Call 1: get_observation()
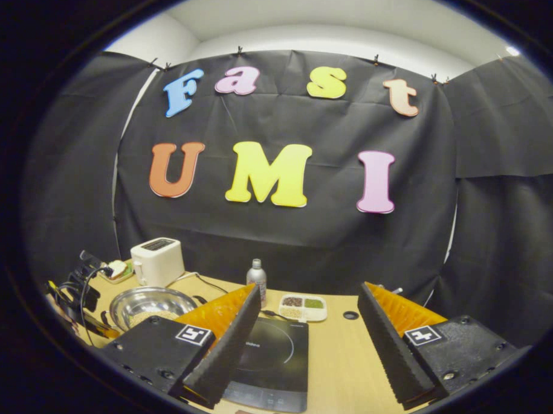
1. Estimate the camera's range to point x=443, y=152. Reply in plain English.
The range from the camera to point x=443, y=152 is 658 millimetres.
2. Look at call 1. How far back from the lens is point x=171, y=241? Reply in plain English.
The camera sees point x=171, y=241 at a depth of 762 millimetres.
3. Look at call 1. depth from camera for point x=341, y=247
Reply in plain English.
The range from the camera to point x=341, y=247 is 785 millimetres.
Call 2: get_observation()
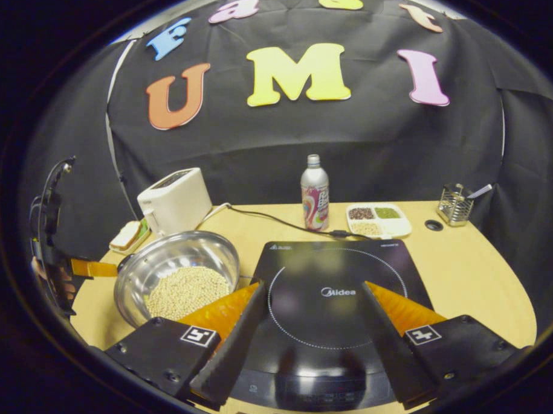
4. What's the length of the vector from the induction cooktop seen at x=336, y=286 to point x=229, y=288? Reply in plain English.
The estimated distance from point x=229, y=288 to the induction cooktop seen at x=336, y=286 is 191 millimetres.
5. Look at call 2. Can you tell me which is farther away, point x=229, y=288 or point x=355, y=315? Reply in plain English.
Checking point x=229, y=288 against point x=355, y=315, the farther from the camera turns out to be point x=229, y=288.
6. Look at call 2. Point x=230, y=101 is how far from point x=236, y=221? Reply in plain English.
Straight-line distance, point x=236, y=221 to point x=230, y=101: 491 millimetres.
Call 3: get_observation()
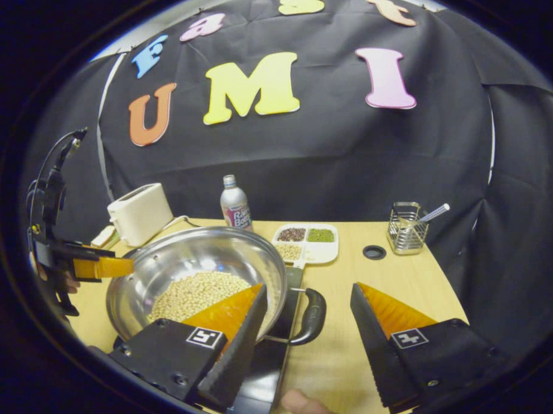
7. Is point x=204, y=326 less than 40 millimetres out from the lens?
Nope
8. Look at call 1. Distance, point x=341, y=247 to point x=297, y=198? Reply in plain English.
Going straight from point x=341, y=247 to point x=297, y=198 covers 308 millimetres.
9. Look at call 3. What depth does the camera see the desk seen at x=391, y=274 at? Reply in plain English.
The desk seen at x=391, y=274 sits 302 millimetres from the camera.
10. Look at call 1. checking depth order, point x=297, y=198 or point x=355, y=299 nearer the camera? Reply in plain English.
Looking at point x=297, y=198 and point x=355, y=299, the camera sits closer to point x=355, y=299.
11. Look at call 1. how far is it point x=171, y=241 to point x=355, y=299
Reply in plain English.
Point x=355, y=299 lies at a distance from point x=171, y=241 of about 809 millimetres.
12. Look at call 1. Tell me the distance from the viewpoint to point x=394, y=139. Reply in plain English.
Relative to the camera, point x=394, y=139 sits at a depth of 739 millimetres.
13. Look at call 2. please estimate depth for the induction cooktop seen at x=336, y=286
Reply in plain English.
Measured from the camera, the induction cooktop seen at x=336, y=286 is 259 millimetres away.
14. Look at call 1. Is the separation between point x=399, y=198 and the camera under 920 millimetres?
Yep
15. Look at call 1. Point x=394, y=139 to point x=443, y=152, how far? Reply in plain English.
Measured point to point, point x=394, y=139 and point x=443, y=152 are 284 millimetres apart.
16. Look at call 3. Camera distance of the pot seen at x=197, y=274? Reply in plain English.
The pot seen at x=197, y=274 has a depth from the camera of 308 millimetres.
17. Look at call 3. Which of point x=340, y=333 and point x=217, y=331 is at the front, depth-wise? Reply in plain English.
Comparing how far point x=340, y=333 and point x=217, y=331 are from the camera, the nearer is point x=217, y=331.
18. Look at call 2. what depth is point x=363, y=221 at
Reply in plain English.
Judging by eye, point x=363, y=221 is 461 millimetres from the camera.
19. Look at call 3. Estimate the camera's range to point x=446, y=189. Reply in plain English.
From where the picture was taken, point x=446, y=189 is about 481 millimetres away.
